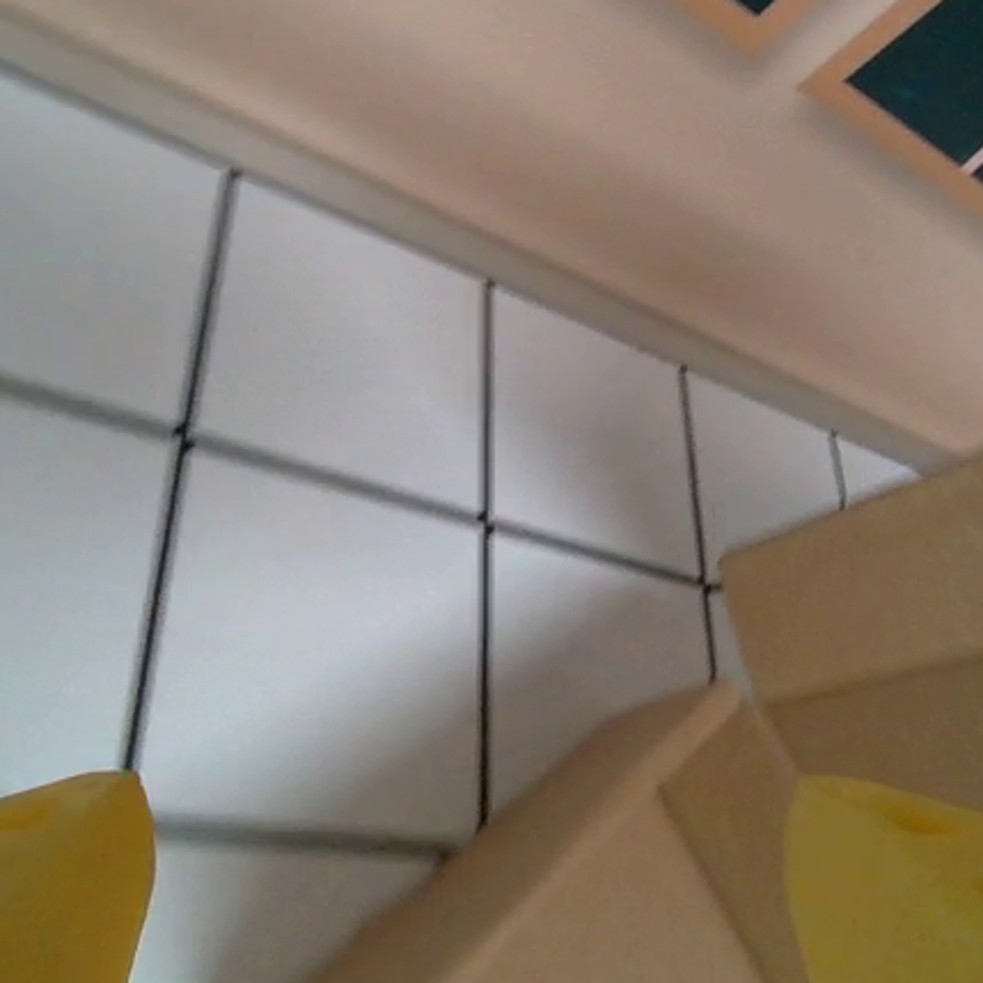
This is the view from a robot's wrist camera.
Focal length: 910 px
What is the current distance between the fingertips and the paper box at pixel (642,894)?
around 21.0 cm
